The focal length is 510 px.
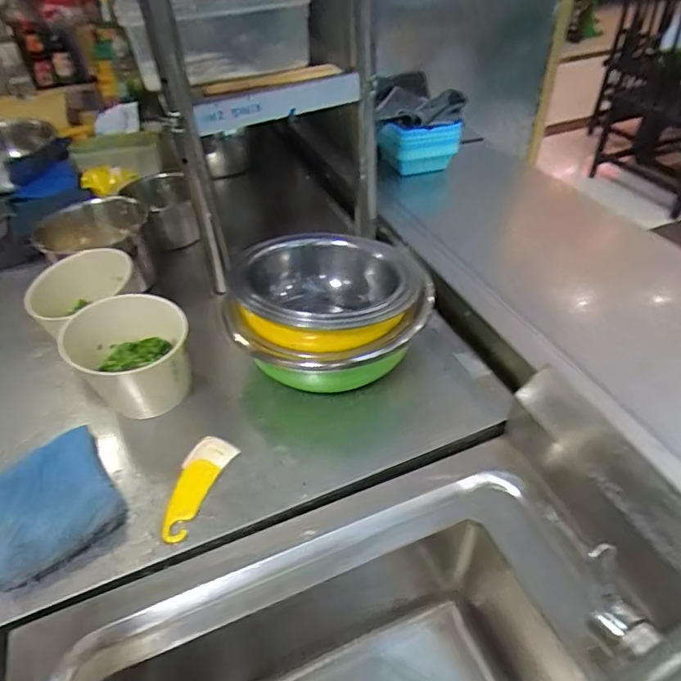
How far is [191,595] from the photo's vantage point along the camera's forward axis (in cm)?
50.5

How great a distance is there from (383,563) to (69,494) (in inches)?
13.79

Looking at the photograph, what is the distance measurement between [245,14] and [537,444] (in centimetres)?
63.3

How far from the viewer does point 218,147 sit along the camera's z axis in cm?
105.2

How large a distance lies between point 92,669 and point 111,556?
3.84 inches

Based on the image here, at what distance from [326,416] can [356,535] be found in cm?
15.7

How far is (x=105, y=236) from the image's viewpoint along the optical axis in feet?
2.888

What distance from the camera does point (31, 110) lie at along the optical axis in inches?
52.66

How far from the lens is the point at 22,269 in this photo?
85.4 cm

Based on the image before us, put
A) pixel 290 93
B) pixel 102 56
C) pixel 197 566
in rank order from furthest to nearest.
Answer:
pixel 102 56, pixel 290 93, pixel 197 566

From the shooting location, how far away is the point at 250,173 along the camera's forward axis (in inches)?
44.98

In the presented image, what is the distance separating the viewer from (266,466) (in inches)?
23.53

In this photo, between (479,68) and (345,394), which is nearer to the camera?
(345,394)

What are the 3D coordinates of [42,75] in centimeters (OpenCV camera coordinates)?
(-81.0, -72.1, 138.7)

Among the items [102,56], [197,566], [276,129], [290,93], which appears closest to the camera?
[197,566]

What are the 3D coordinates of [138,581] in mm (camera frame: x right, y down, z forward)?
(-203, 242, 511)

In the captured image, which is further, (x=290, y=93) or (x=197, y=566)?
(x=290, y=93)

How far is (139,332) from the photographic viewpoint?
0.674 metres

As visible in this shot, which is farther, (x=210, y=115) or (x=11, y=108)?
(x=11, y=108)

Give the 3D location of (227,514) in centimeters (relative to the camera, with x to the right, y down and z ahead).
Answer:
(-12.3, 18.9, 55.4)

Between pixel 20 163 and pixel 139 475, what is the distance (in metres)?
0.823

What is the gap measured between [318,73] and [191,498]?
1.839 feet

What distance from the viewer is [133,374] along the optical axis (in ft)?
1.932
